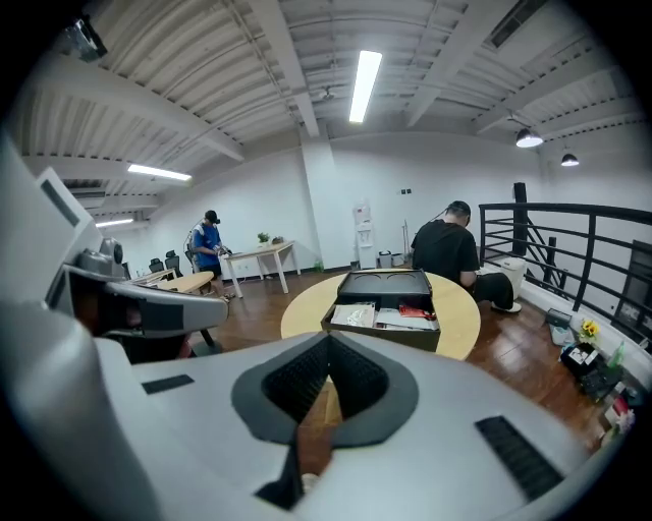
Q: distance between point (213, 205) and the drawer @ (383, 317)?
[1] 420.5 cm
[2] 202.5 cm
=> [1] 420.5 cm
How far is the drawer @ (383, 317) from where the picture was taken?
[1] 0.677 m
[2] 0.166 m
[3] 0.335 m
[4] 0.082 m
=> [3] 0.335 m
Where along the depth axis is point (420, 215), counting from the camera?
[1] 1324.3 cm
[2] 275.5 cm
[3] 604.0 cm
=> [2] 275.5 cm
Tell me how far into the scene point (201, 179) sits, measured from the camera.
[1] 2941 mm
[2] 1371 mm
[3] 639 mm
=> [1] 2941 mm
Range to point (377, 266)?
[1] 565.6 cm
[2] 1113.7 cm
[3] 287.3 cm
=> [3] 287.3 cm
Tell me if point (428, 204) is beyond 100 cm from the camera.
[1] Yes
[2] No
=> [1] Yes
